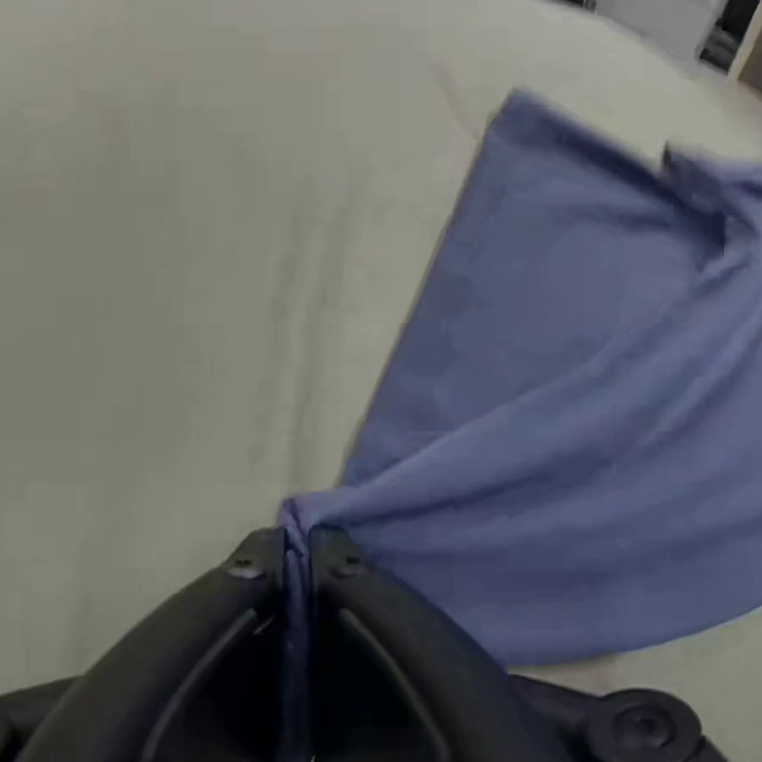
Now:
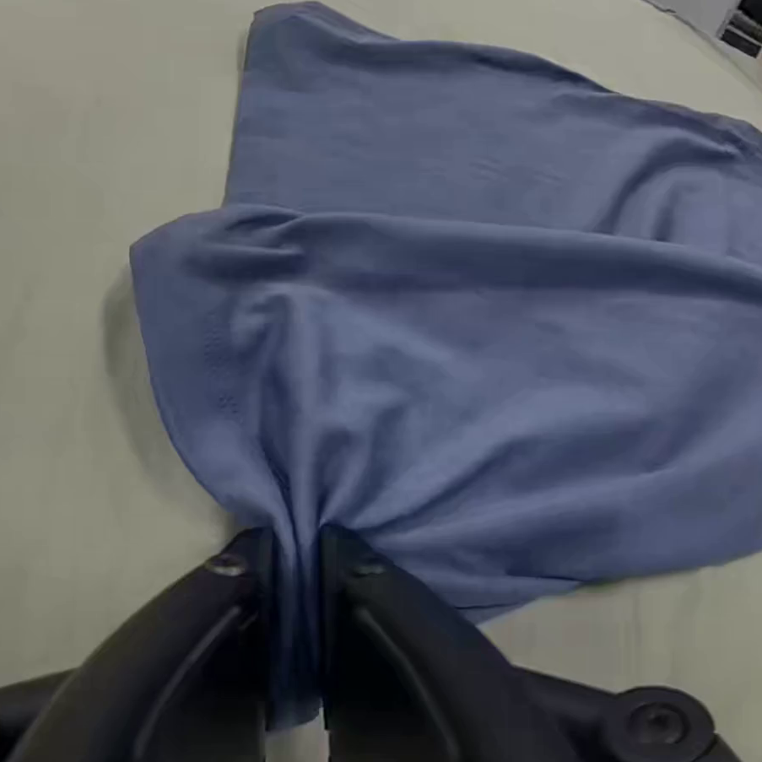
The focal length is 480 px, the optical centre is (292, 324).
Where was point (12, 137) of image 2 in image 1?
[79, 143]
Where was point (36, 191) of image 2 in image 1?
[108, 183]
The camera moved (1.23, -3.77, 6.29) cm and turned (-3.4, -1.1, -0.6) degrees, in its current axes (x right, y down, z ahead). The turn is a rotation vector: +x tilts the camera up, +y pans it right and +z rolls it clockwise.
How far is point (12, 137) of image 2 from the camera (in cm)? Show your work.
In image 1: (79, 143)
Lens distortion: too large to triangulate
Depth by eye ≈ 20.4 cm
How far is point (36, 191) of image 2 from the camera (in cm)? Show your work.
In image 1: (108, 183)
Lens distortion: too large to triangulate
Depth by eye ≈ 18.2 cm
